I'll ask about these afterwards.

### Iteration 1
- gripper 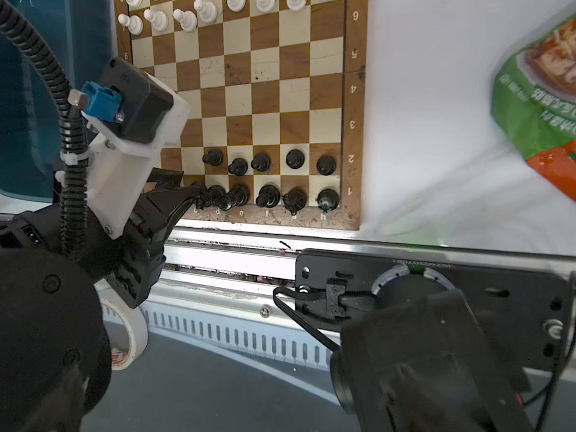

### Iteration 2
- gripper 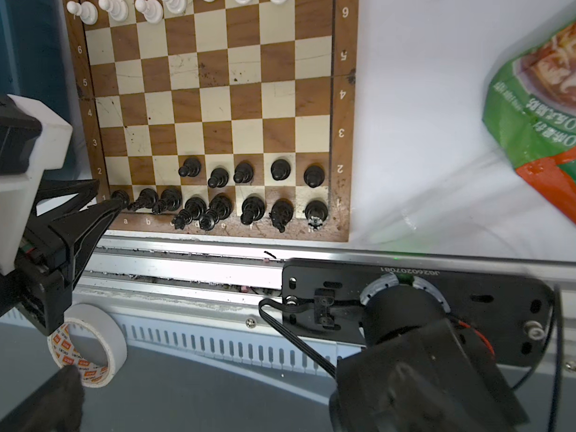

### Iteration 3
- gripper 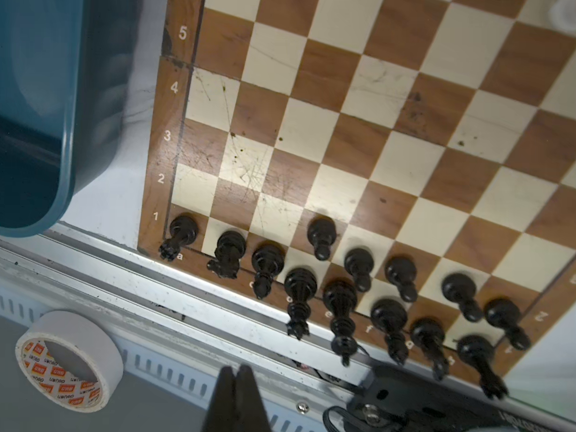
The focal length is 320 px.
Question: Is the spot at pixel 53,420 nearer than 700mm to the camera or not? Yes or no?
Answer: yes

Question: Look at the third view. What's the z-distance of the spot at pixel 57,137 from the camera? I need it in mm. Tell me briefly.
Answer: The depth of the spot at pixel 57,137 is 186mm.

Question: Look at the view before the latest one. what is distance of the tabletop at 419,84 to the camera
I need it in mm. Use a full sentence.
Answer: From where the picture was taken, the tabletop at 419,84 is about 242mm away.

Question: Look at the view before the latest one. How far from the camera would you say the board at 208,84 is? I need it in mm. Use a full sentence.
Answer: The distance from the camera to the board at 208,84 is 241mm.

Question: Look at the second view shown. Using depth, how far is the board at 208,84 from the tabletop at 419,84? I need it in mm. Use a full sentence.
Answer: The Euclidean distance from the board at 208,84 to the tabletop at 419,84 measures 156mm.

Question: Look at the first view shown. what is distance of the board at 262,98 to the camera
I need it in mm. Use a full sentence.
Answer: The camera sees the board at 262,98 at a depth of 272mm.

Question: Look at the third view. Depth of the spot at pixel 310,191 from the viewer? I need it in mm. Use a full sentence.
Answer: The range from the camera to the spot at pixel 310,191 is 175mm.

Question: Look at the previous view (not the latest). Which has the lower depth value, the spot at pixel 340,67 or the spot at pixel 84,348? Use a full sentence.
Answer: Of the two, the spot at pixel 340,67 and the spot at pixel 84,348, the one nearest the camera is the spot at pixel 340,67.

